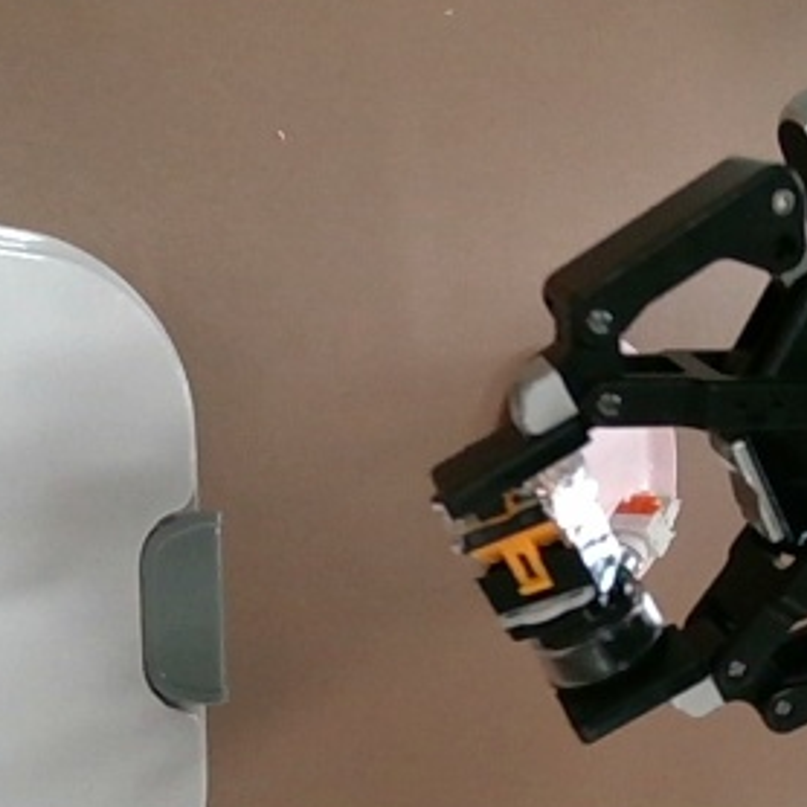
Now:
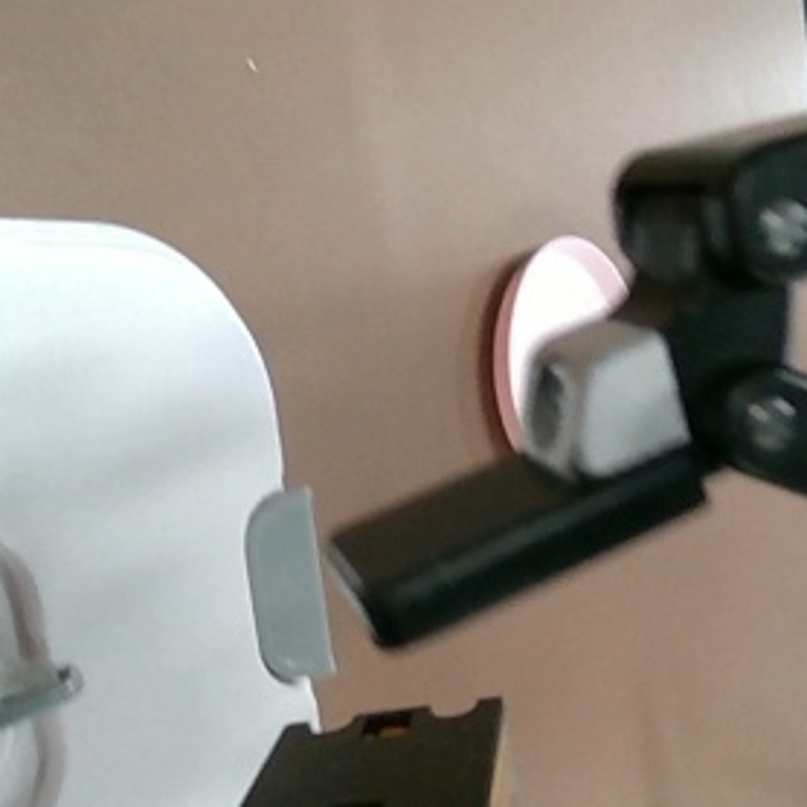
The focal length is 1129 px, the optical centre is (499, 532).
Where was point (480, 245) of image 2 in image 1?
[507, 325]
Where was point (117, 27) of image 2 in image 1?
[147, 86]
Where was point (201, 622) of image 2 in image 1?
[83, 627]
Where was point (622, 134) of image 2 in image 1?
hidden
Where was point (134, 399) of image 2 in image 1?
[39, 398]
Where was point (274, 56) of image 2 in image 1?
[306, 129]
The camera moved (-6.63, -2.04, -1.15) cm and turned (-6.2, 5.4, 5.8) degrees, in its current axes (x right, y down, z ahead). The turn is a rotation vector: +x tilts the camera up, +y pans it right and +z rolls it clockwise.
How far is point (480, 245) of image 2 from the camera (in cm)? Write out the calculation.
Match in image 1: (507, 325)
Lens distortion: small
Without the rotation = (507, 325) rotated by (6.2, -5.4, -5.8) degrees = (371, 200)
Disparity in x = 371 − 480 = -109 px
Pixels from centre = 371 − 499 = -128 px
Depth = (focal length × move right − pixels from centre × move ahead) / disparity = (1129 × (-6.63) − (-128) × (-1.15)) / (-109) = (-7485.27 − 147.2) / (-109) = -7632.47 / (-109) = 70.0 cm
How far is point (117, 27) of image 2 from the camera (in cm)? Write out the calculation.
Match in image 1: (147, 86)
Lens distortion: small
Without the rotation = (147, 86) rotated by (6.2, -5.4, -5.8) degrees = (-49, -35)
Disparity in x = -49 − 117 = -166 px
Pixels from centre = -49 − 499 = -548 px
Depth = (focal length × move right − pixels from centre × move ahead) / disparity = (1129 × (-6.63) − (-548) × (-1.15)) / (-166) = (-7485.27 − 630.2) / (-166) = -8115.47 / (-166) = 48.9 cm
